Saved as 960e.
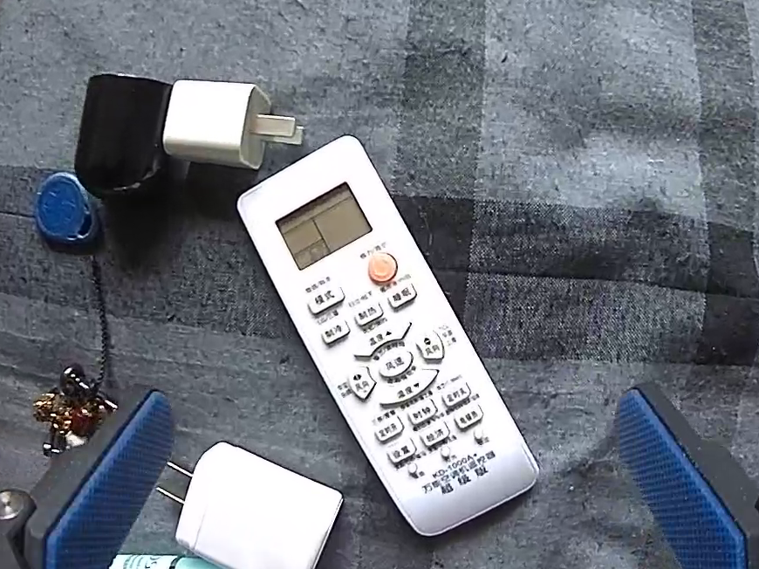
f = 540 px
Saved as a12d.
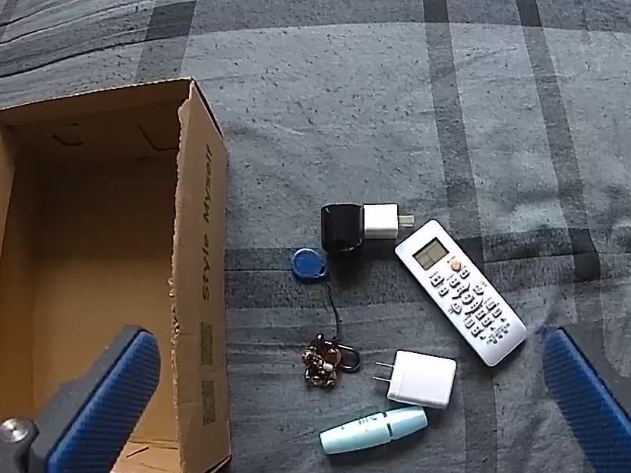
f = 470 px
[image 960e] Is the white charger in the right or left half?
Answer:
left
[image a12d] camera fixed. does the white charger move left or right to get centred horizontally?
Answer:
left
